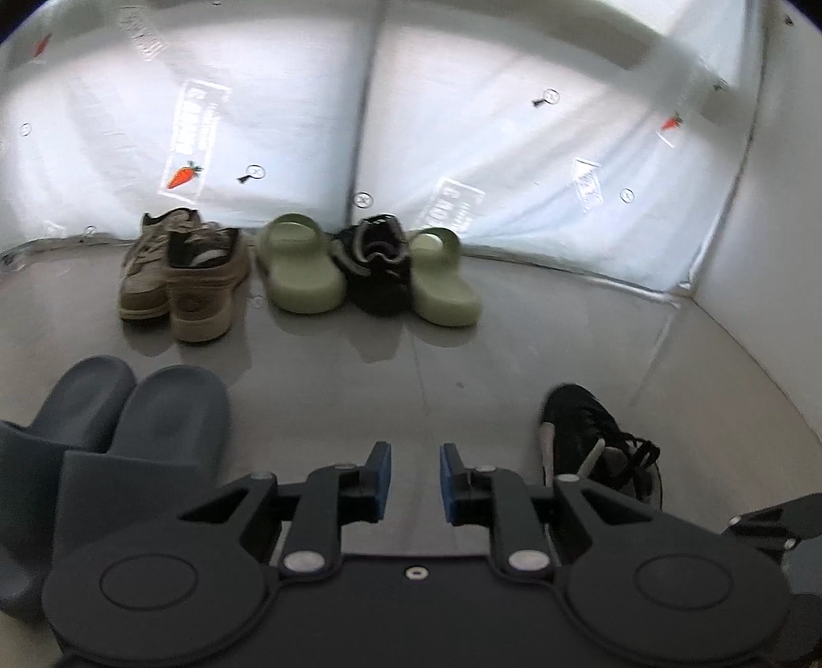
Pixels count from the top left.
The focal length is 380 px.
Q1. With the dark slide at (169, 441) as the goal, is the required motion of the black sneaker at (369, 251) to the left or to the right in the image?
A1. left

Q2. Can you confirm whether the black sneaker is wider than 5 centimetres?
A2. yes

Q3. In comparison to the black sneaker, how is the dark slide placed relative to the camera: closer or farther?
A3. closer

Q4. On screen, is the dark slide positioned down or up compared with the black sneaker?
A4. down

